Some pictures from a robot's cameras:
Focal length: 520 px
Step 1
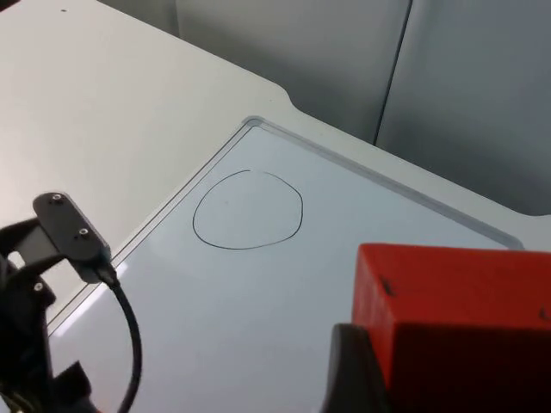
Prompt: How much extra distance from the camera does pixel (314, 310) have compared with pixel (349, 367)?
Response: My estimate is 47.1 cm.

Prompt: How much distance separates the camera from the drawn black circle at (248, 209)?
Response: About 64.3 cm.

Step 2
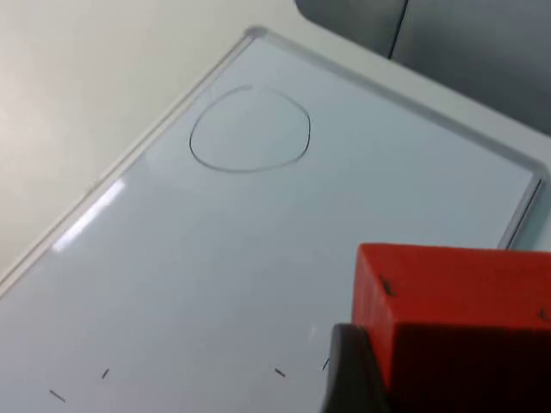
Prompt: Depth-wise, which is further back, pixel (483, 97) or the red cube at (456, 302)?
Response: Pixel (483, 97) is the farther one.

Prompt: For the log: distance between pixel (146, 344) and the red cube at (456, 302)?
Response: They're about 41.1 cm apart.

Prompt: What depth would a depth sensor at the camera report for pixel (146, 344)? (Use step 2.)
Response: The camera is 46.8 cm from pixel (146, 344).

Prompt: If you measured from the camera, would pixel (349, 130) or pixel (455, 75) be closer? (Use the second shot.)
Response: Looks like pixel (349, 130).

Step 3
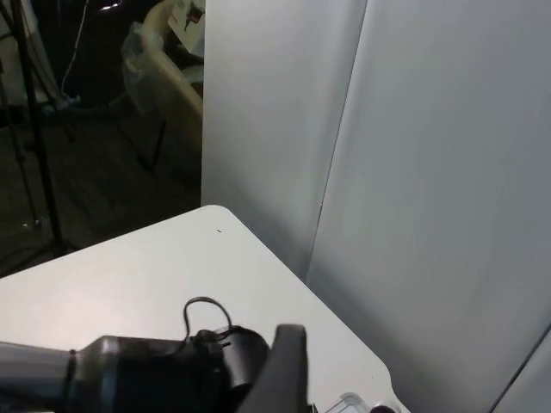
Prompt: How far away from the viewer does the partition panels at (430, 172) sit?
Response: Close to 68.0 cm.

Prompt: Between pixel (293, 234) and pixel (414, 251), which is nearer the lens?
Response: Should be pixel (414, 251).

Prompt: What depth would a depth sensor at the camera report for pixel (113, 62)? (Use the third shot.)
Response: It's 306.4 cm away.

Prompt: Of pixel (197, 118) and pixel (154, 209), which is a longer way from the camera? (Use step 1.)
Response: Pixel (197, 118) is the farther one.

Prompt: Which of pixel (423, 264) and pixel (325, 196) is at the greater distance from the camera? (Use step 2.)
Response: Pixel (325, 196), I'd say.

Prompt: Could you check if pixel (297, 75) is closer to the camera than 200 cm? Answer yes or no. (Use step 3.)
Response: yes

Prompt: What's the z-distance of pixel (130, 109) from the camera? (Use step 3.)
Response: Somewhere near 288.0 cm.

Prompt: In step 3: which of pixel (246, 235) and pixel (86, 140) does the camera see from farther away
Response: Pixel (86, 140), by depth.

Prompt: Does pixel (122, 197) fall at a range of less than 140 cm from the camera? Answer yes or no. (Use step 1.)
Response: yes

